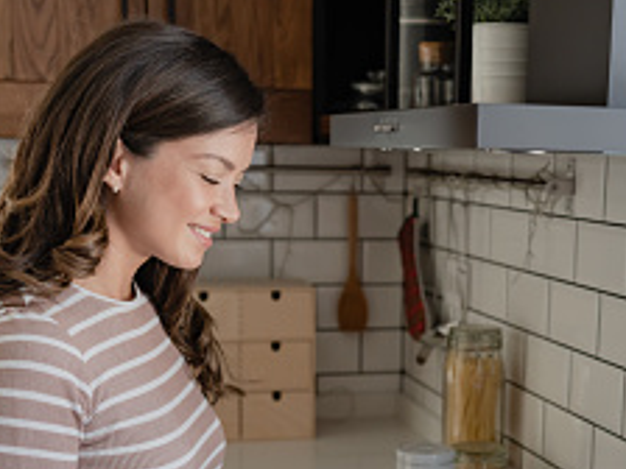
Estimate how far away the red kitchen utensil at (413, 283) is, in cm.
307.3
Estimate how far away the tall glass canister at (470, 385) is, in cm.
246.3
